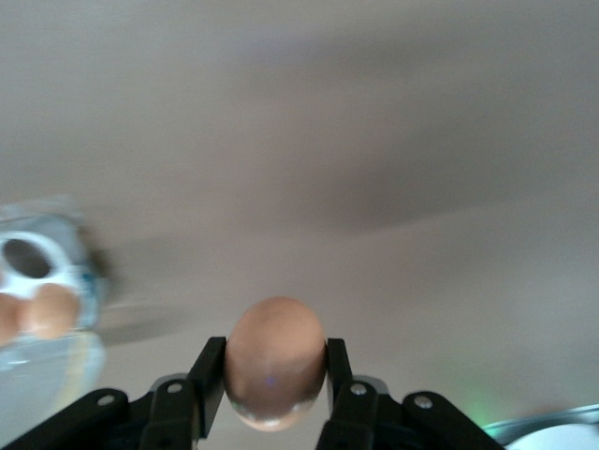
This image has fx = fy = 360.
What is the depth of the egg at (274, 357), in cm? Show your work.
Real span ≈ 5.2 cm
Edges: (274, 297), (274, 430)
Span in the image = 430 - 297 = 133 px
Depth = focal length × real span / span in the image = 360 × 5.2 / 133 = 14.1 cm
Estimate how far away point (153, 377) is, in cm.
40.1
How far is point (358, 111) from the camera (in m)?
0.267
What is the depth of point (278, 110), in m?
0.264
